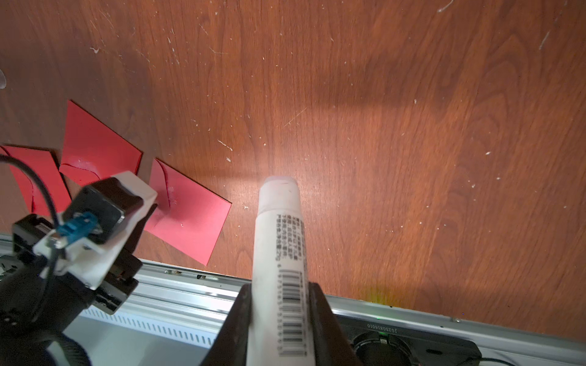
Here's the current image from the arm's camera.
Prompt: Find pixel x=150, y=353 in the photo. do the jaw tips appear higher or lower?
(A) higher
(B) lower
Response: A

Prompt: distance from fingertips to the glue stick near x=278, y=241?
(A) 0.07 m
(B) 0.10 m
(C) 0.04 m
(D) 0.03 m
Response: D

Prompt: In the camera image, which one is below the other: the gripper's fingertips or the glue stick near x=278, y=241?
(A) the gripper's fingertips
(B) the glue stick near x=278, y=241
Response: A

